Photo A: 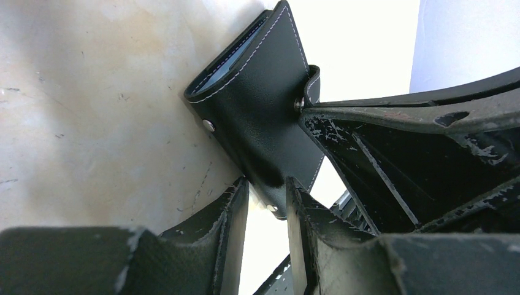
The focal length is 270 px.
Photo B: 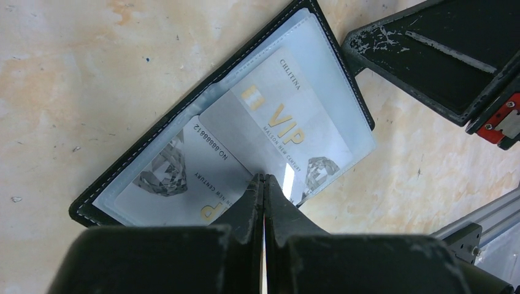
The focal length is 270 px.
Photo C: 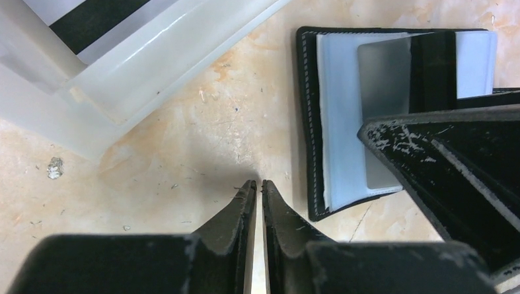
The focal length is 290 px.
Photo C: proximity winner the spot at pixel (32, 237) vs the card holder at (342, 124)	The spot at pixel (32, 237).
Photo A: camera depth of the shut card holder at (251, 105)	12 cm.
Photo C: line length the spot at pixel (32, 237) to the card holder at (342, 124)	15 cm.
